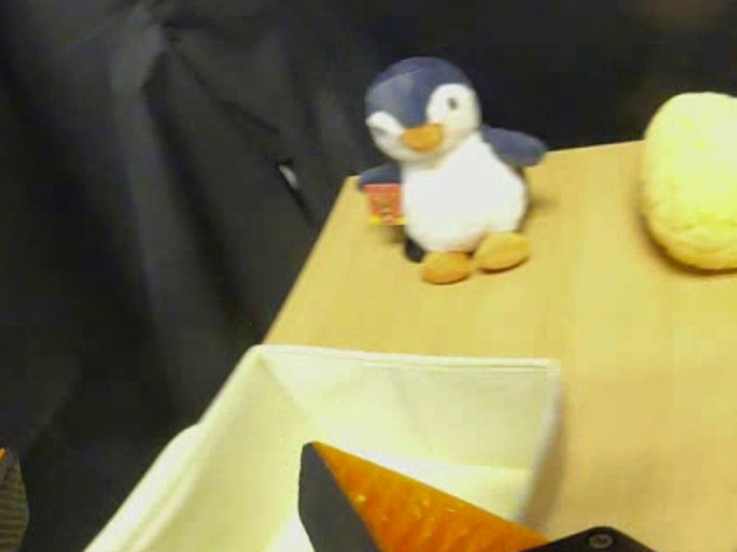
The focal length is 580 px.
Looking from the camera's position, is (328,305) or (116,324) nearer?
(328,305)

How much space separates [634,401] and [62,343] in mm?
729

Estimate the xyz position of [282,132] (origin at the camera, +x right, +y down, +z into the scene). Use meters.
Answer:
(-0.140, -0.281, 0.959)

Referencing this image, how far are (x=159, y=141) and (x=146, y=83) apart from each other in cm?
11.2

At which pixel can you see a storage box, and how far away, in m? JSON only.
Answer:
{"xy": [245, 549], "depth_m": 0.366}

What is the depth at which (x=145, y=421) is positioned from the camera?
0.858 metres

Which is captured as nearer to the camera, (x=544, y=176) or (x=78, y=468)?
(x=544, y=176)

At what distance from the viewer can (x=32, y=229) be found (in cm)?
70.4

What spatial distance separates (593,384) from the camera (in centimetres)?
44.2

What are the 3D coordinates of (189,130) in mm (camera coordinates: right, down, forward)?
(-288, -277, 894)

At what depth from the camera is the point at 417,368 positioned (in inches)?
12.31

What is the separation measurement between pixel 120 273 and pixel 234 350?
0.276 meters

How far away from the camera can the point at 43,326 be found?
72.0 centimetres

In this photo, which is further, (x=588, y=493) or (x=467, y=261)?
(x=467, y=261)

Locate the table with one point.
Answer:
(704, 394)

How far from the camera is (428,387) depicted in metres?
0.322

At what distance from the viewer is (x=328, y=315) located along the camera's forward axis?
0.623 metres

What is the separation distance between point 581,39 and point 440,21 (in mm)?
189

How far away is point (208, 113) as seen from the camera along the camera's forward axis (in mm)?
904
